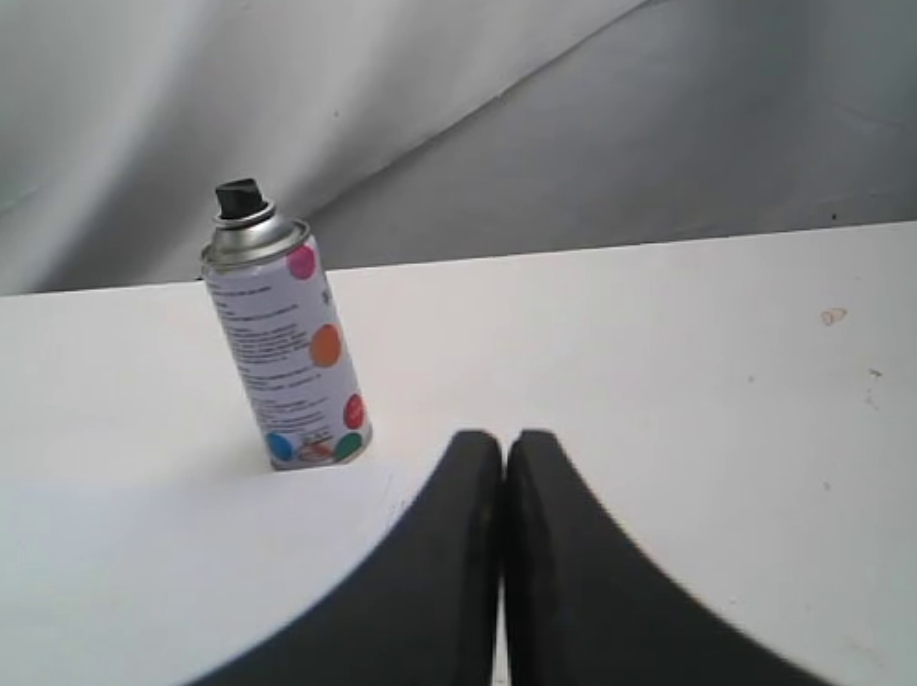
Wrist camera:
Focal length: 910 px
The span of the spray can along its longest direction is 6 in.
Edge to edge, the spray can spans 2 in.
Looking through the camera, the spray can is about 18 in away.
